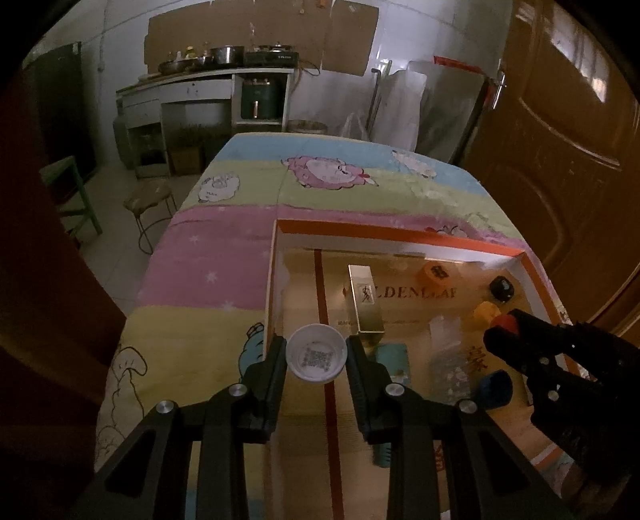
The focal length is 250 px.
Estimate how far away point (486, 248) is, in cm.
22.3
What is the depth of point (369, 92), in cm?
144.6
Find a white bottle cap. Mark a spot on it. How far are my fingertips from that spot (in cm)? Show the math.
Where the fingertips would meet: pixel (317, 343), depth ≈ 13.1 cm
White bottle cap: pixel (315, 355), depth ≈ 12.4 cm
Ahead = object depth − fingertip depth = 12.4 − 13.1 = -0.7 cm
Right of the fingertips ≈ -0.1 cm
Down from the fingertips ≈ 0.5 cm
Total distance = √(ahead² + right² + down²) = √((-0.7)² + (-0.1)² + 0.5²) = 0.9 cm
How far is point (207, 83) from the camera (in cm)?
97.3
